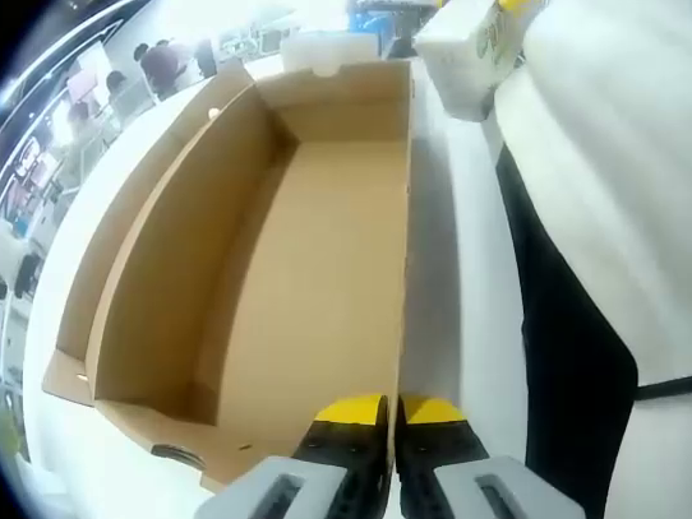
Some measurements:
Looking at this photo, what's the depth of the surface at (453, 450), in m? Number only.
0.056
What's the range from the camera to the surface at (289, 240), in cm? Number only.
22.1
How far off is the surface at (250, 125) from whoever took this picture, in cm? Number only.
23.0
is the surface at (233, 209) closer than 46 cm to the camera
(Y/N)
Y
